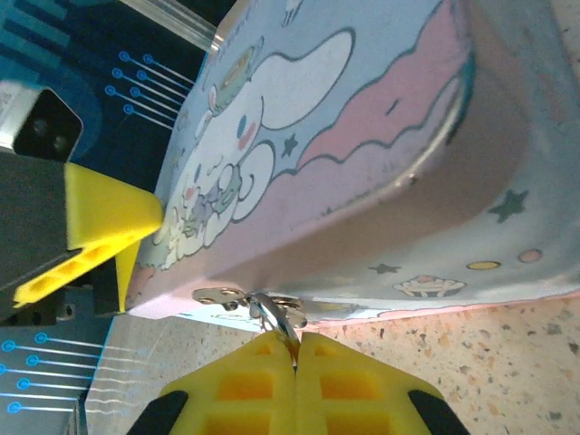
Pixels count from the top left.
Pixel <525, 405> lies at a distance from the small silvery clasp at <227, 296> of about 82 mm.
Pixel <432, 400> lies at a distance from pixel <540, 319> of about 52 mm.
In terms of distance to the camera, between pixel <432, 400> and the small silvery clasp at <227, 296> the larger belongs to the small silvery clasp at <227, 296>.
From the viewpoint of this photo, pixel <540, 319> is 92 mm away.
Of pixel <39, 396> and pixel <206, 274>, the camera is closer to pixel <206, 274>.
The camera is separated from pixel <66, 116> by 208 mm.
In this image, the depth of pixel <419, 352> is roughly 117 mm.
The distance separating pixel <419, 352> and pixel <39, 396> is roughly 701 mm.
